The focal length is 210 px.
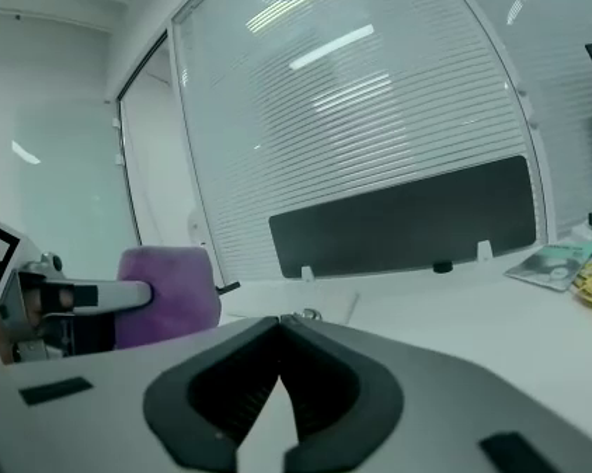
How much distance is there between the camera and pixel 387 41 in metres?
0.460

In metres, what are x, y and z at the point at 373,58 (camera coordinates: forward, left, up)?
(0.494, -0.247, 0.522)

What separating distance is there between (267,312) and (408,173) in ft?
1.760

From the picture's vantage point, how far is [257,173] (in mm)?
767

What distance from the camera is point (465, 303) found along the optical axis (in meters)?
0.366

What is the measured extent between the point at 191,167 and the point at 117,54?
1622 mm

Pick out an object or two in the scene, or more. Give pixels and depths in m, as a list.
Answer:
- cloth [170,289]: 0.200 m

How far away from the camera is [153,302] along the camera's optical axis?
0.620ft

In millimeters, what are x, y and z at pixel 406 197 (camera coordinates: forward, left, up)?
(534, -296, 100)

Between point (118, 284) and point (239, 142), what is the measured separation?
29.37 inches

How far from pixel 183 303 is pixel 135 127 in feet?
7.012

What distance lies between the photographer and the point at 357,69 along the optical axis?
0.525m

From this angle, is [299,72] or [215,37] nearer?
[299,72]

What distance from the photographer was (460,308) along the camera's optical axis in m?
0.361

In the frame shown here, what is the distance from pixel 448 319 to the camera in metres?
0.347

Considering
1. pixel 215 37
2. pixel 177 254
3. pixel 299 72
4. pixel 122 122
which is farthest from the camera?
pixel 122 122

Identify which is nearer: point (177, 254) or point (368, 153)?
point (177, 254)

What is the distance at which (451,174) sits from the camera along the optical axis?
46.9 centimetres
